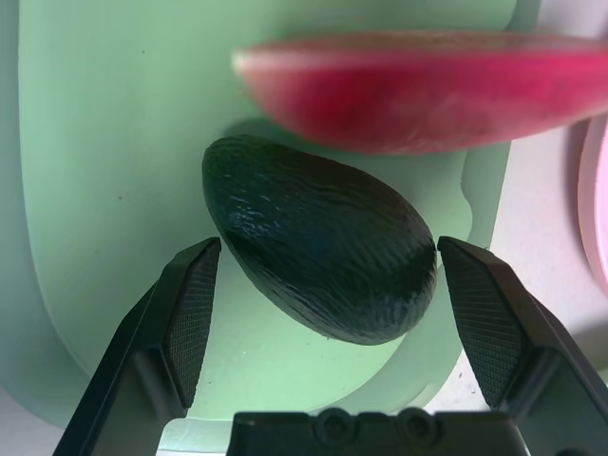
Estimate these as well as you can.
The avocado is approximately fifty-two millimetres in width.
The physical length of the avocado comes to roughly eighty millimetres.
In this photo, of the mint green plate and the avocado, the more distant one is the mint green plate.
